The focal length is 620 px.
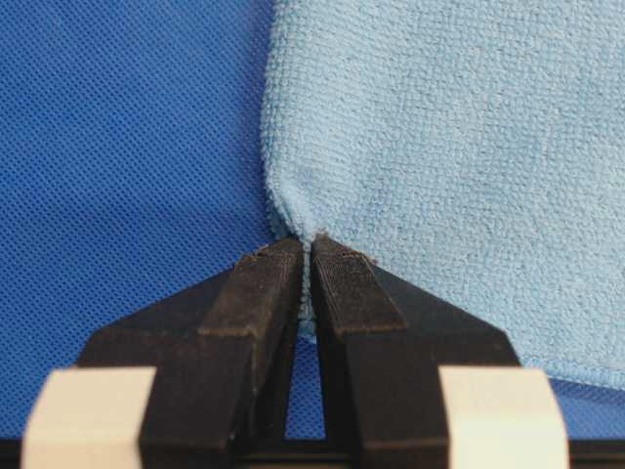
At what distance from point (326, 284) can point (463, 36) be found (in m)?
0.09

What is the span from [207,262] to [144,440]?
96 millimetres

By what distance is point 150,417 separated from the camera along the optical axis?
6.9cm

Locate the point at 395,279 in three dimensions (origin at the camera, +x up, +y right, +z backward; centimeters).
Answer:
(-1.0, 1.8, -12.1)

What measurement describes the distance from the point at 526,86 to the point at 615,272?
5.3 cm

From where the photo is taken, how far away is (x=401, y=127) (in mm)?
161

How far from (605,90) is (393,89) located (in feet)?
0.18

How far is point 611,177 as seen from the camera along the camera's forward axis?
158 millimetres

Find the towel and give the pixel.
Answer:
[448,147]

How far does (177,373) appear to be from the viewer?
7.7 cm

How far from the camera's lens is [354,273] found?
0.12 m

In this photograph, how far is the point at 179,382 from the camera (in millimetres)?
75

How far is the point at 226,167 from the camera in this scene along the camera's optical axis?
0.523 feet

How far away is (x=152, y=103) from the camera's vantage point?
159 millimetres

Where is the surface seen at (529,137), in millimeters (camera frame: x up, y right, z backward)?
(24, 58, -159)
